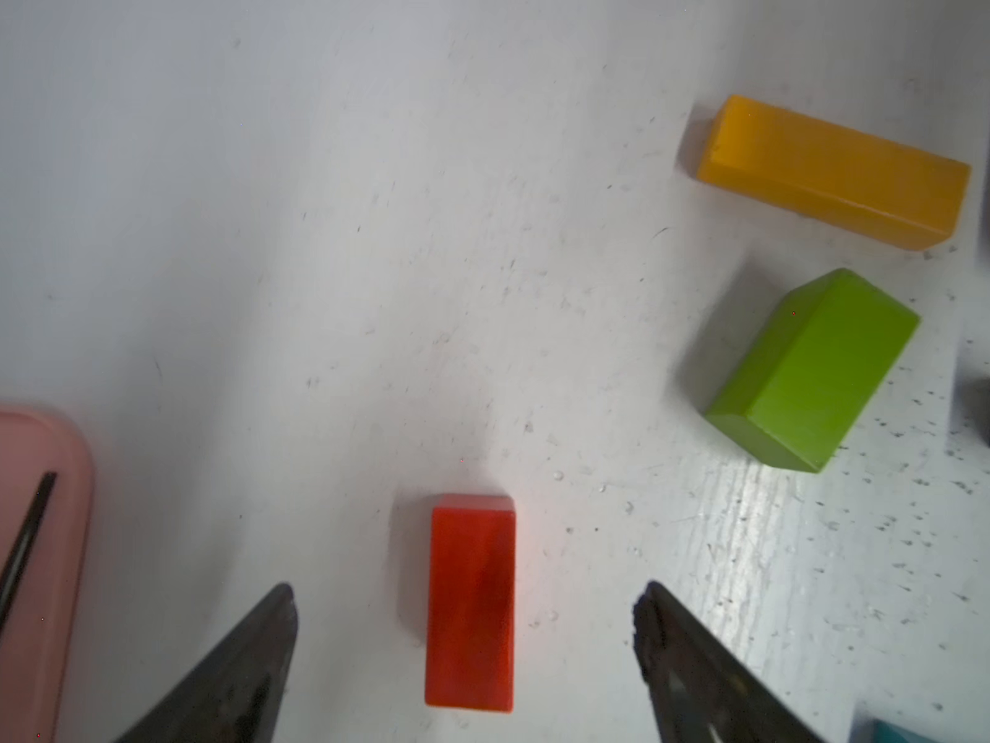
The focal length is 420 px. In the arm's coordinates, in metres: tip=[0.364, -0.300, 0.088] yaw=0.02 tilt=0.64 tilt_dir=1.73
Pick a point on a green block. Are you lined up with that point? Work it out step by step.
Green block: at (787, 406)
Where the gripper would land, going straight down: (480, 547)
Offset right in the picture ≈ 0.103 m
Offset up in the picture ≈ 0.043 m
Picture right, in the arm's axes = (cos(yaw), sin(yaw)) = (cos(0.02), sin(0.02)) = (1.000, 0.020)
Picture up, in the arm's axes = (-sin(yaw), cos(yaw)) = (-0.020, 1.000)
Move = offset right * picture right + offset up * picture up = 0.103 * (1.000, 0.020) + 0.043 * (-0.020, 1.000) = (0.102, 0.045) m
New position = tip + move = (0.364, -0.300) + (0.102, 0.045) = (0.466, -0.255) m
Distance to move = sqrt(0.102^2 + 0.045^2) = 0.111 m
Lined up (within 0.02 m)? 0.111 >= 0.02, so no
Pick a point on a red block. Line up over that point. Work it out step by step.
Red block: at (470, 605)
Where the gripper would land, going straight down: (480, 547)
Offset right in the picture ≈ -0.003 m
Offset up in the picture ≈ -0.017 m
Picture right, in the arm's axes = (cos(yaw), sin(yaw)) = (cos(0.02), sin(0.02)) = (1.000, 0.020)
Picture up, in the arm's axes = (-sin(yaw), cos(yaw)) = (-0.020, 1.000)
Move = offset right * picture right + offset up * picture up = -0.003 * (1.000, 0.020) + (-0.017) * (-0.020, 1.000) = (-0.003, -0.017) m
New position = tip + move = (0.364, -0.300) + (-0.003, -0.017) = (0.361, -0.317) m
Distance to move = sqrt((-0.003)^2 + (-0.017)^2) = 0.017 m
Lined up to begin with (within 0.02 m)? 0.017 < 0.02, so yes
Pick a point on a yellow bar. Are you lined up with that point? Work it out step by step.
Yellow bar: at (883, 189)
Where the gripper would land, going straight down: (480, 547)
Offset right in the picture ≈ 0.154 m
Offset up in the picture ≈ 0.121 m
Picture right, in the arm's axes = (cos(yaw), sin(yaw)) = (cos(0.02), sin(0.02)) = (1.000, 0.020)
Picture up, in the arm's axes = (-sin(yaw), cos(yaw)) = (-0.020, 1.000)
Move = offset right * picture right + offset up * picture up = 0.154 * (1.000, 0.020) + 0.121 * (-0.020, 1.000) = (0.152, 0.124) m
New position = tip + move = (0.364, -0.300) + (0.152, 0.124) = (0.516, -0.176) m
Distance to move = sqrt(0.152^2 + 0.124^2) = 0.196 m
Lined up (within 0.02 m)? 0.196 >= 0.02, so no
